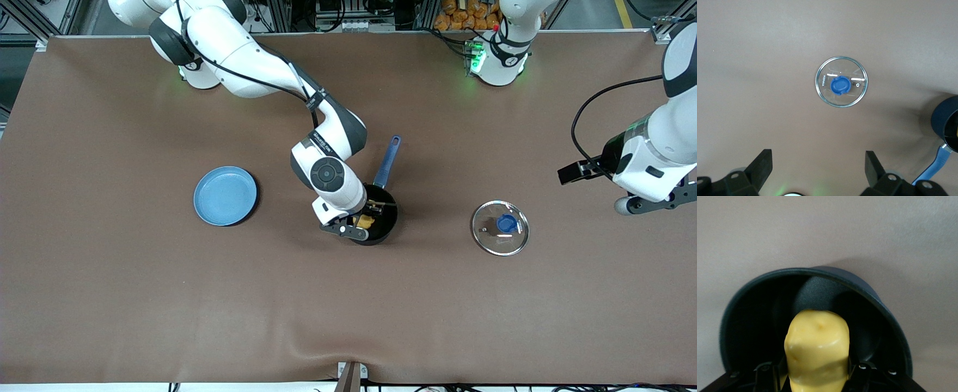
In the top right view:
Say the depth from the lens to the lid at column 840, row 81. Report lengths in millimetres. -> 484 millimetres
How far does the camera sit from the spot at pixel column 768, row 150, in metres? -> 0.143 metres
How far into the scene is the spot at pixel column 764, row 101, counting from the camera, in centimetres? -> 58.0 centimetres
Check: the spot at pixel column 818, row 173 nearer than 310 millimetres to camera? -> no
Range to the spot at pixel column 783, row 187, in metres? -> 0.686 metres
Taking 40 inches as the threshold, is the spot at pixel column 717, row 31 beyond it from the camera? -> no
